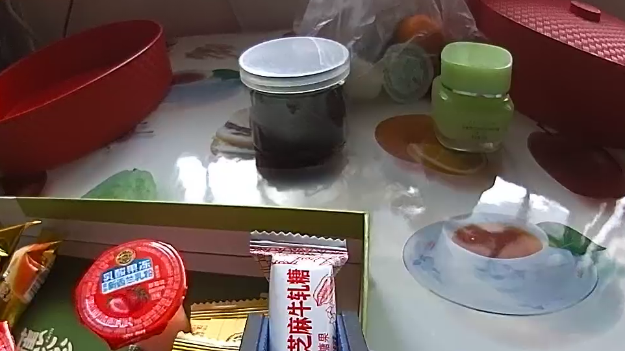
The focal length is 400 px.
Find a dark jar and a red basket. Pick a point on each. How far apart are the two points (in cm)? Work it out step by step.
Dark jar: pixel (293, 78), depth ≈ 21.7 cm
Red basket: pixel (84, 90), depth ≈ 25.4 cm
Difference across the image ≈ 15.6 cm
Depth difference = 25.4 − 21.7 = 3.7 cm
Total distance = √(difference across the image² + depth difference²) = √(15.6² + 3.7²) = 16.0 cm
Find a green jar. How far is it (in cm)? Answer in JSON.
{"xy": [470, 90], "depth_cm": 22.0}
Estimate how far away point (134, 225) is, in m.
0.19
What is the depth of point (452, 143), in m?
0.25
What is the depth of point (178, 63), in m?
0.39
